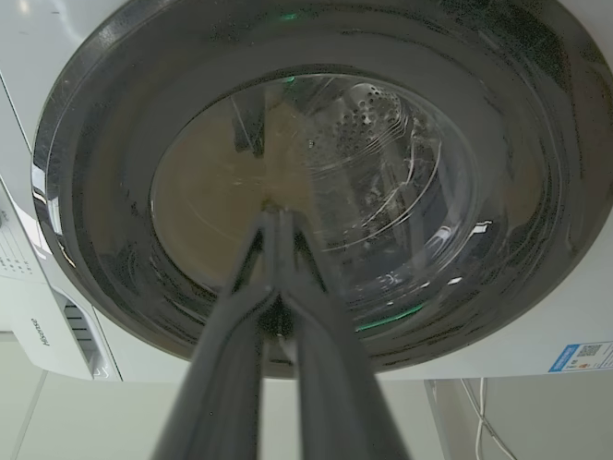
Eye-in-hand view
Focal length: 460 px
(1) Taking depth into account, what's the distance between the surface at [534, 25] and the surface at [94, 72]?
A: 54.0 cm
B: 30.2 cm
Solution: B
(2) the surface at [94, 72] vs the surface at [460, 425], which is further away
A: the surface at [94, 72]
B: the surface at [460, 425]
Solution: B
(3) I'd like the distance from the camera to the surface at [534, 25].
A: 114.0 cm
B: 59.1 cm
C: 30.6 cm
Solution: C
